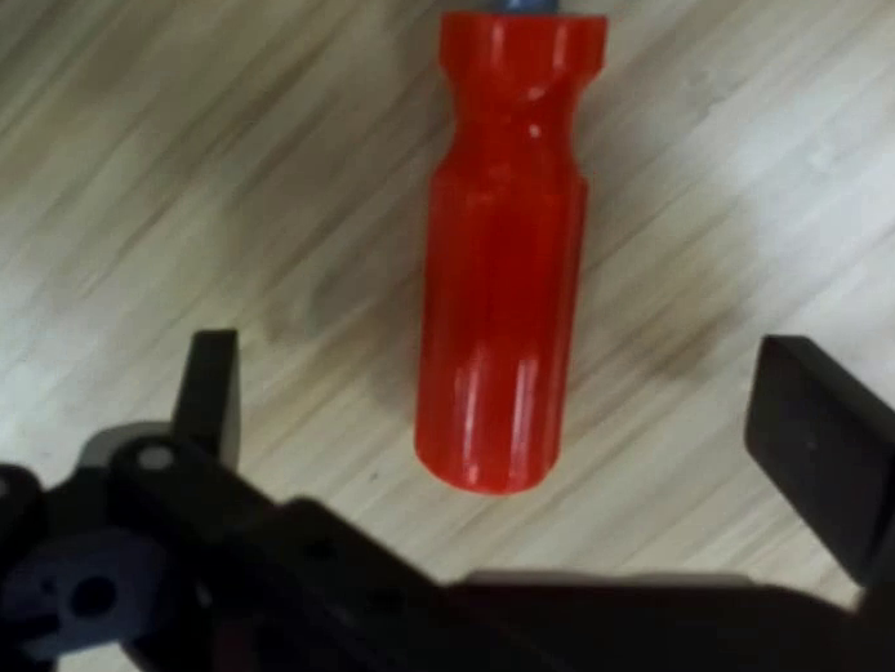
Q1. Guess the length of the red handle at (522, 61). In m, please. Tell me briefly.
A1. Roughly 0.079 m at its longest.

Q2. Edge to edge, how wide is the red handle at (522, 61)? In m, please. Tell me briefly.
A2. I'd estimate 0.024 m.

